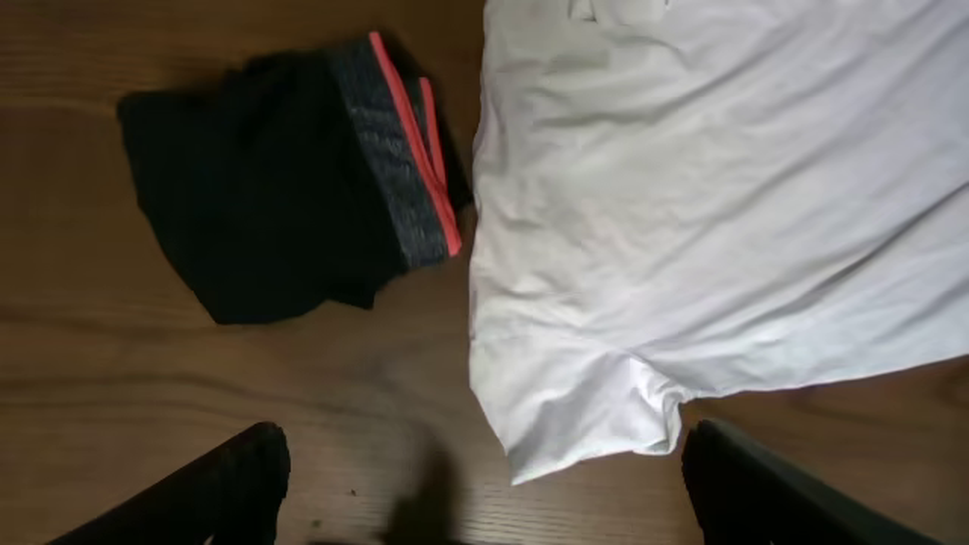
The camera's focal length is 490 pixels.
Say whether the white cloth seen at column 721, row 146 is left of the gripper. Reply YES or NO.
NO
I need the approach-axis distance from the fingertips to the white cloth.
38.6 centimetres
